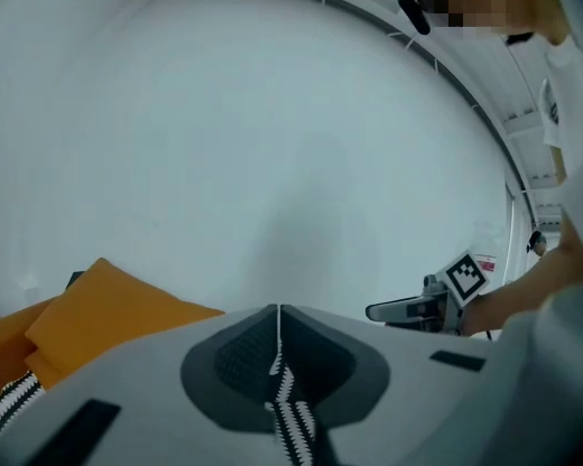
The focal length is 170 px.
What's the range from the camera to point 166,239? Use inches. About 19.5 inches.
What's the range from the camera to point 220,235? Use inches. About 21.4 inches.
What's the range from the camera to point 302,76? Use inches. About 22.7 inches.
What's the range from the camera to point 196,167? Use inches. About 20.0 inches.
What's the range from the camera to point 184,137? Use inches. About 19.1 inches.
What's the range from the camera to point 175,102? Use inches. About 18.1 inches.
